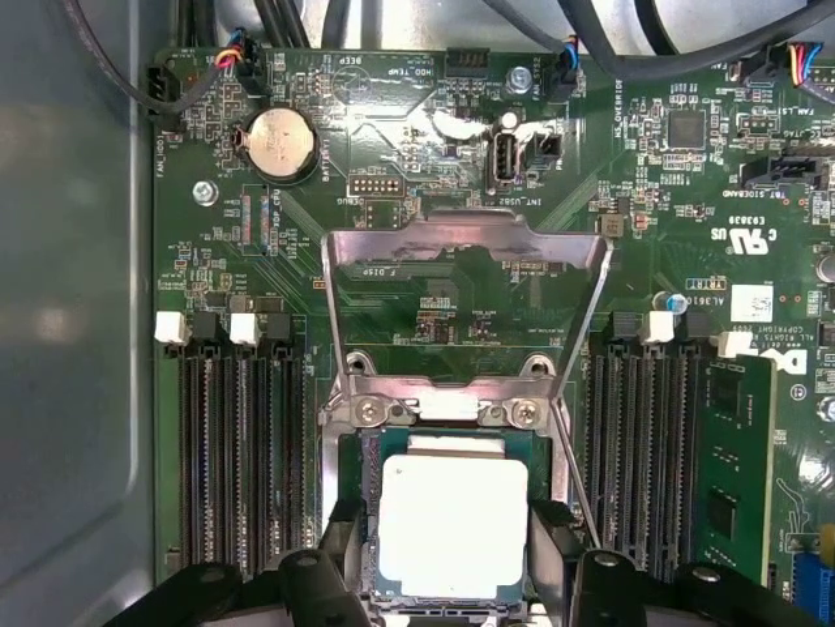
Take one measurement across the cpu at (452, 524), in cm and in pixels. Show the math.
Physical size ≈ 4.1 cm
Edge pixels: (449, 597), (455, 457)
Size in pixels = √((455 − 449)² + (597 − 457)²) = 140 px
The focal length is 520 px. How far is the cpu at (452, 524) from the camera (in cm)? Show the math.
Depth = focal length × physical size / size in pixels = 520 × 4.1 / 140 = 15.2 cm
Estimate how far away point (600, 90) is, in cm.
15.8
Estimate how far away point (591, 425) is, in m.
0.161
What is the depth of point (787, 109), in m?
0.159
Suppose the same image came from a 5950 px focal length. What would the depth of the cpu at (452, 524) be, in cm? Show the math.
Depth = focal length × physical size / size in pixels = 5950 × 4.1 / 140 = 174.2 cm
